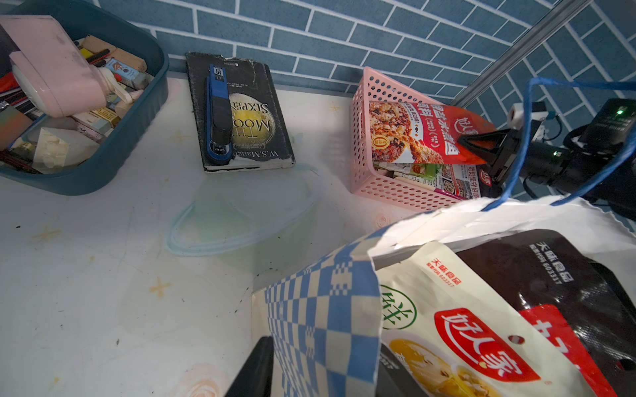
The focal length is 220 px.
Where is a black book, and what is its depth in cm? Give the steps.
Location: (261, 144)
Edges: (195, 117), (278, 102)
Apparent size = sqrt((278 - 195)**2 + (117 - 102)**2) = 84 px
Physical size ~ 14.7 cm
Depth = focal length * physical size / apparent size = 220 * 14.7 / 84 = 38.5 cm
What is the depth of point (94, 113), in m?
0.284
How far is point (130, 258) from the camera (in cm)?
27.5
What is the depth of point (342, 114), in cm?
51.3
